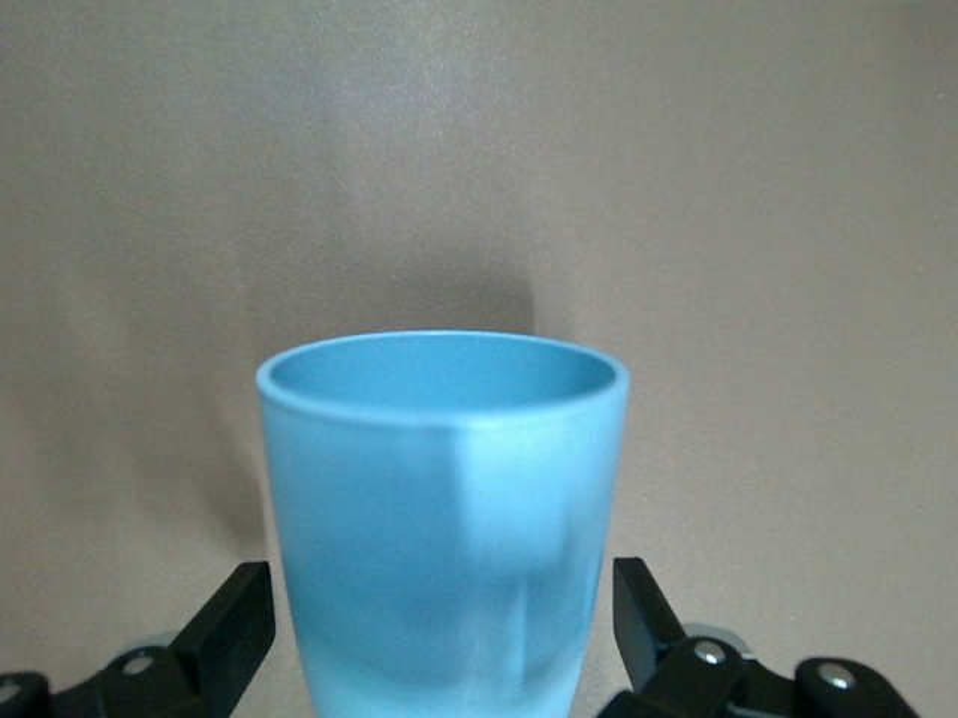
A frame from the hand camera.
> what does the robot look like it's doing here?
grasping or releasing a cup
> In the wrist camera image, does the gripper need to move up or down to point straight at the cup near x=442, y=509?
Up.
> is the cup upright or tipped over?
It's standing upright.
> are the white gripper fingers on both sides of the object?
The gripper fingers are on both sides, but they're black, not white.
